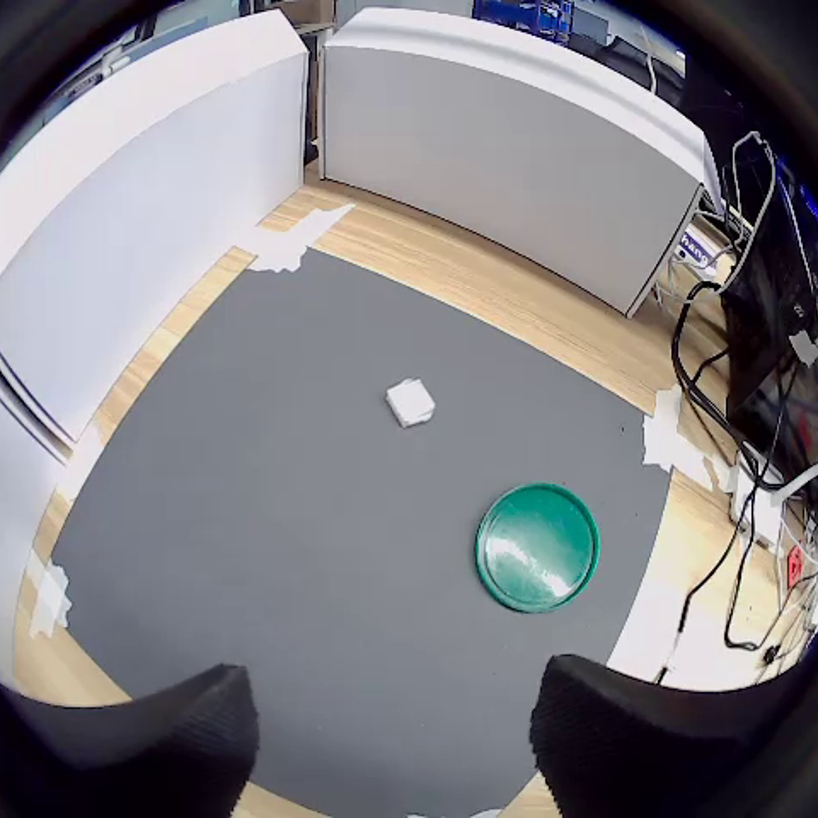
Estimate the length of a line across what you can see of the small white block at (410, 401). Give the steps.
True span ~ 3.0 cm
Edge pixels: (401, 382), (421, 422)
Span in the image = sqrt((421 - 401)**2 + (422 - 382)**2) = 45 px
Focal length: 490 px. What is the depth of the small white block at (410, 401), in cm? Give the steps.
Depth = focal length * true span / span in the image = 490 * 3.0 / 45 = 32.7 cm
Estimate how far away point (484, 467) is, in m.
0.312
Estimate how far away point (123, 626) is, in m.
0.242
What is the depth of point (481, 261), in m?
0.398
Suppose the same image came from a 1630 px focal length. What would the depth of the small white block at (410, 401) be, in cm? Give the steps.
Depth = focal length * true span / span in the image = 1630 * 3.0 / 45 = 108.7 cm
